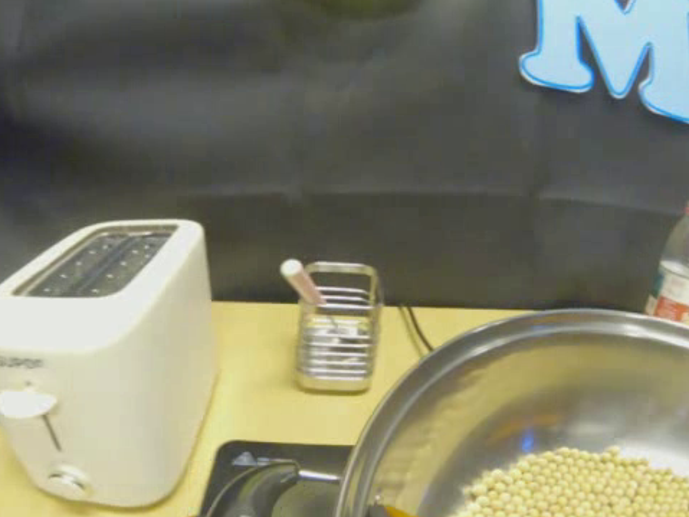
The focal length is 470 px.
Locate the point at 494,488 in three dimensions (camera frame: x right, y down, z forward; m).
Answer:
(0.079, 0.125, 0.194)

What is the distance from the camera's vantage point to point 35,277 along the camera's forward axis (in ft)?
0.909

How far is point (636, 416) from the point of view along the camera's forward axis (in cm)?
22.1

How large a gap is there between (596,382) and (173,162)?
50.4cm

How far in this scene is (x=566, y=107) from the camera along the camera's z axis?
557 millimetres

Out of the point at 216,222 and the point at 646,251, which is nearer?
the point at 216,222

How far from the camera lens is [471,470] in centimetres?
20.0

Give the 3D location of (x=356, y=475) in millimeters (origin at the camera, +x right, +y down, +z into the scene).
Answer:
(6, 78, 132)

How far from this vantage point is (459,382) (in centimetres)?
19.9

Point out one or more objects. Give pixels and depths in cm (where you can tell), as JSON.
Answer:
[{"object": "flat black induction cooktop", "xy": [281, 513]}, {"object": "shiny round steel pot", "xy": [613, 399], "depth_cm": 22.5}]

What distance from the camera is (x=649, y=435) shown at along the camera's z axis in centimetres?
21.6

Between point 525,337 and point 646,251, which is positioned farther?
point 646,251

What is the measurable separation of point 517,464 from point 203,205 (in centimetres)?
47.5

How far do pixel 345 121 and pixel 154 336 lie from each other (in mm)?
388

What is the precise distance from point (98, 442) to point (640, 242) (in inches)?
30.05

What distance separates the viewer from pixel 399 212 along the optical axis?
58.5 cm

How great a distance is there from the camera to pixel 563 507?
17.9 centimetres

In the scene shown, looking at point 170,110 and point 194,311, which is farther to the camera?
point 170,110
